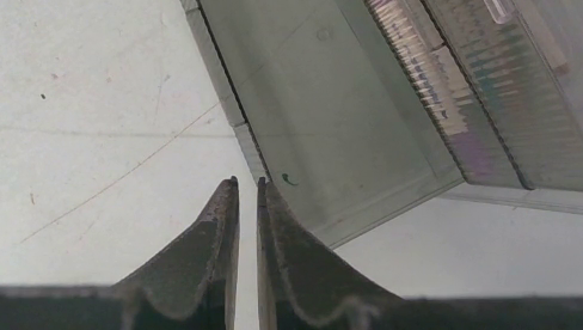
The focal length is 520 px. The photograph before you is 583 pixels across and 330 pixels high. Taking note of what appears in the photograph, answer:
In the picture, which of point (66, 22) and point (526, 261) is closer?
point (66, 22)

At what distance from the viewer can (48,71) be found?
0.305 metres

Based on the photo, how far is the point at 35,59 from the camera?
303 mm

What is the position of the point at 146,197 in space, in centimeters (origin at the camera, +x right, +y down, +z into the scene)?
(-9.2, 2.1, 32.1)

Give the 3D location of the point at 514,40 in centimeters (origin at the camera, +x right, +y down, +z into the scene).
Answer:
(9.0, -5.1, 21.2)

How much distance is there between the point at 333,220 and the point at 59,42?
0.211 metres

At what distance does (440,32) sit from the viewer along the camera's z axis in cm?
25.4

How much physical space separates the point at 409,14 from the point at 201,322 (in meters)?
0.254

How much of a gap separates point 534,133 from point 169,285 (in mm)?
207

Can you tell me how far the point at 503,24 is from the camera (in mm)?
211

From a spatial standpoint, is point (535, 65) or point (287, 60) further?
point (287, 60)

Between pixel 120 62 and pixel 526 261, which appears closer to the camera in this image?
pixel 120 62

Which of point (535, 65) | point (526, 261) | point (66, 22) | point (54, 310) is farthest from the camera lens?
point (526, 261)

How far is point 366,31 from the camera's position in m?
0.356

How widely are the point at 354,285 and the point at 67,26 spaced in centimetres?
29.2

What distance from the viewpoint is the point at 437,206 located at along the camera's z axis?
373 millimetres

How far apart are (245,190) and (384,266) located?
0.109 metres

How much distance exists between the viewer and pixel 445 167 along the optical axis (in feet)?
1.212

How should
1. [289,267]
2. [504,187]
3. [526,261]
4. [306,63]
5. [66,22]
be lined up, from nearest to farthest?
[289,267] < [504,187] < [66,22] < [306,63] < [526,261]

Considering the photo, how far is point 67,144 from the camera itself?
0.309 metres

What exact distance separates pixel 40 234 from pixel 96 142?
6.5 cm

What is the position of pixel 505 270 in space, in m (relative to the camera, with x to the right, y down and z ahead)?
(0.153, 0.075, 0.387)

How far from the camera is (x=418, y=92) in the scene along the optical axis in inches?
11.97
